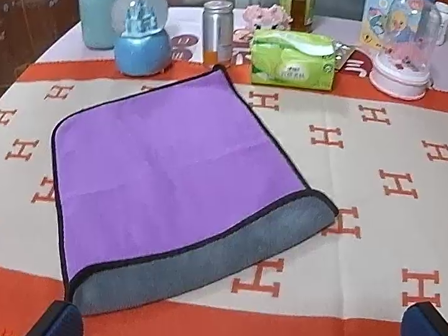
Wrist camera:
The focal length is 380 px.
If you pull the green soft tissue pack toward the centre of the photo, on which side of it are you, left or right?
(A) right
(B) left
B
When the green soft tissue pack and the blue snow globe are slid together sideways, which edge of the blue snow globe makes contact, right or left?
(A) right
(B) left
A
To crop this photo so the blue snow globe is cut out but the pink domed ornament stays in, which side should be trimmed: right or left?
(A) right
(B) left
B
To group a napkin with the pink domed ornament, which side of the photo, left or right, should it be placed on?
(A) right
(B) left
A
